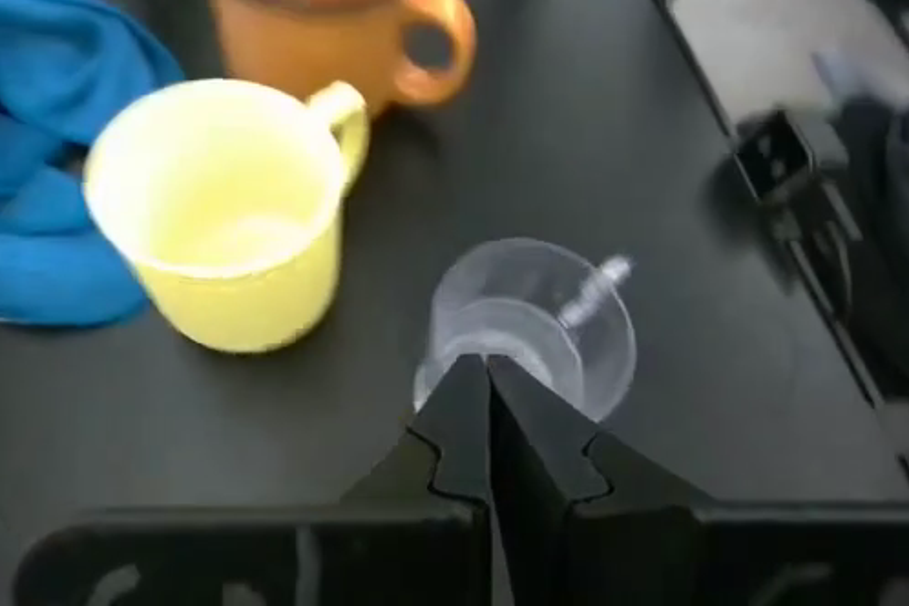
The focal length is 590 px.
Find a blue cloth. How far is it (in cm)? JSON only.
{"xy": [28, 61], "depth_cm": 31.0}
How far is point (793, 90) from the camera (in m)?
0.395
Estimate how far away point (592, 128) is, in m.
0.364
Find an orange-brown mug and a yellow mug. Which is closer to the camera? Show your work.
Orange-brown mug: at (303, 46), depth ≈ 27.2 cm
Yellow mug: at (221, 161), depth ≈ 24.6 cm
Compare the depths: 24.6 < 27.2
Closer: yellow mug
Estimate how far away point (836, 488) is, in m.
0.277
